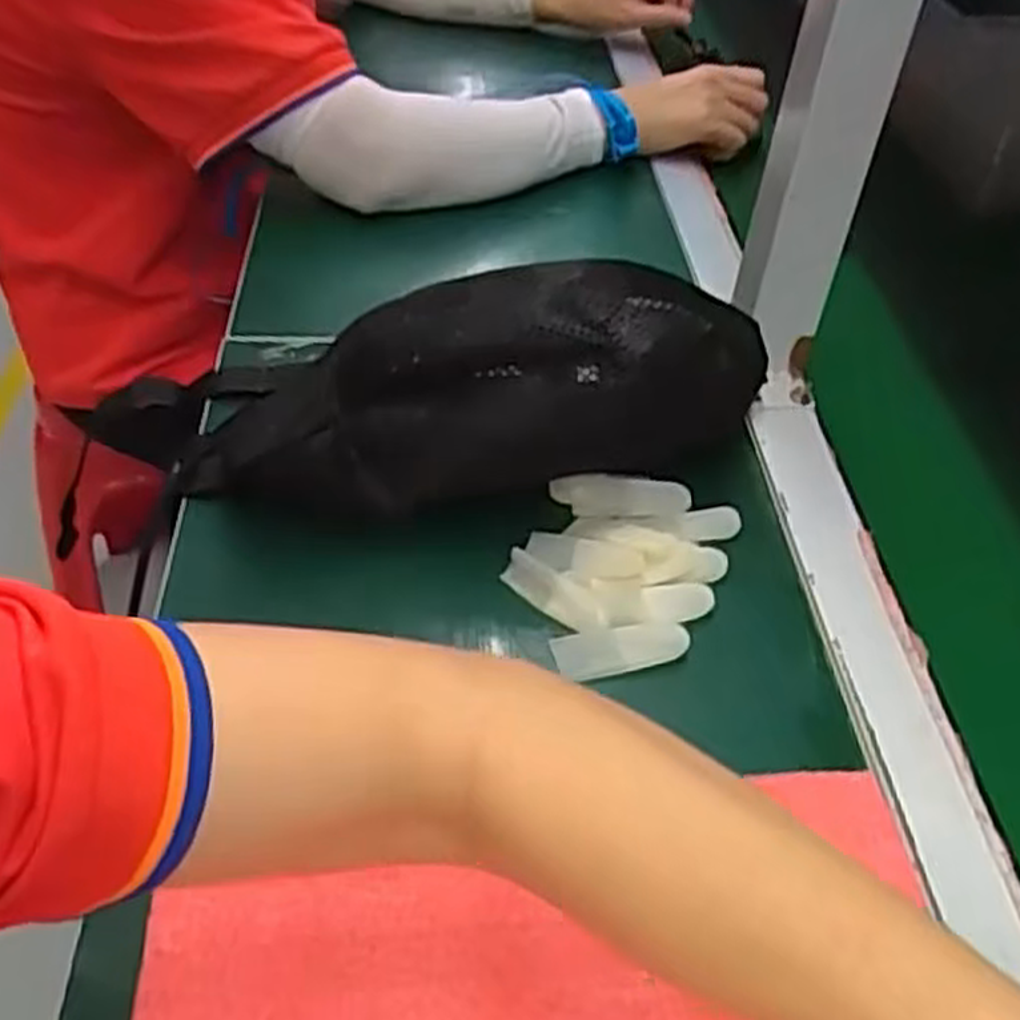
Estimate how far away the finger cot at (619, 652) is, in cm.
45.4
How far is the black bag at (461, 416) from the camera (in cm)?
52.5
